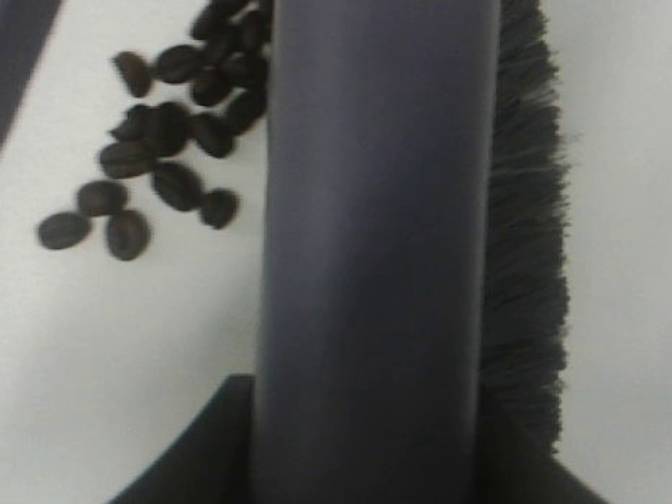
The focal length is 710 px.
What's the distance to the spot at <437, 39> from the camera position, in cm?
9.0

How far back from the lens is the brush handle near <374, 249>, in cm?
8.7

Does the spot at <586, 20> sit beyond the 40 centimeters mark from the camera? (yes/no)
no

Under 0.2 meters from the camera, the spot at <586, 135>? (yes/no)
yes

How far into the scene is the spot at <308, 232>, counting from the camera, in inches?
3.6

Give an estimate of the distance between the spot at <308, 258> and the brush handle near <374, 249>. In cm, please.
0.9

